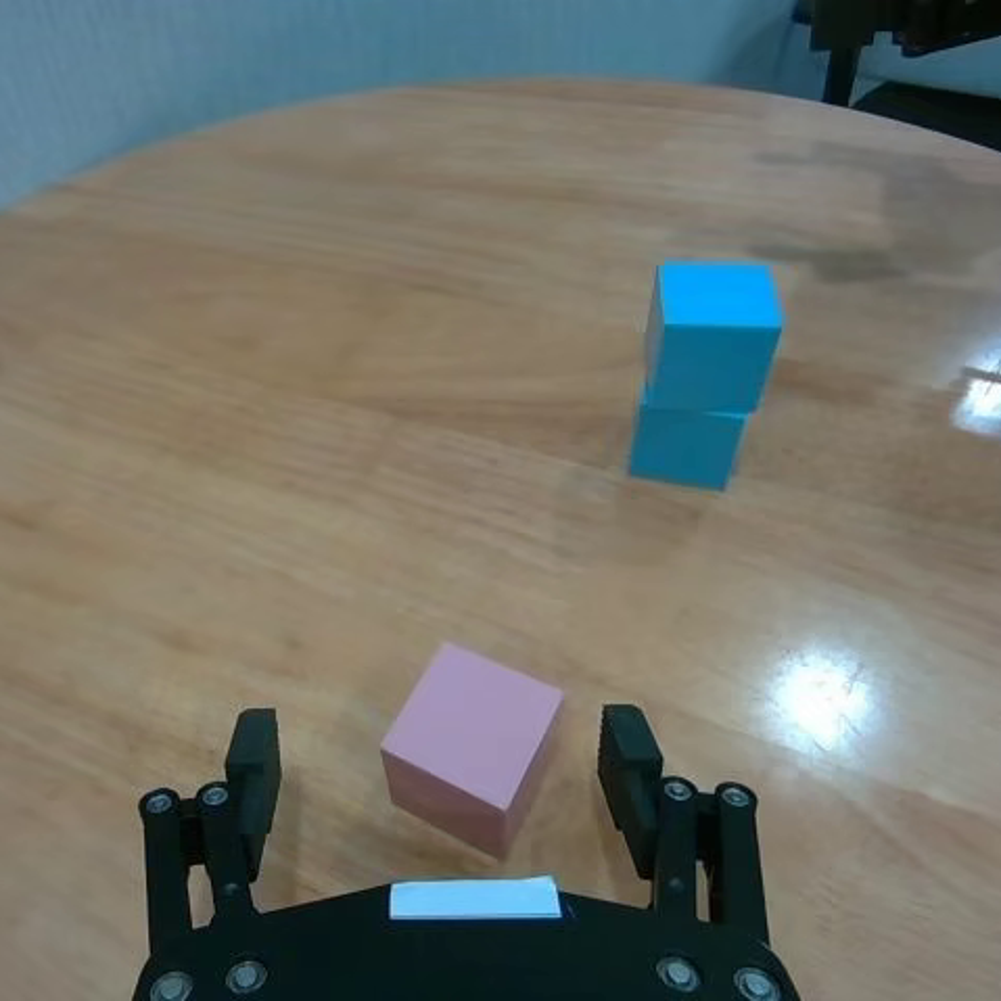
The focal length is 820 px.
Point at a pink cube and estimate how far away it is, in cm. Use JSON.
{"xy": [471, 747], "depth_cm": 17.1}
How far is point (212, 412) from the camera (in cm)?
30.1
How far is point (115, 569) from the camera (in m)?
0.25
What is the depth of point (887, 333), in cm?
29.6
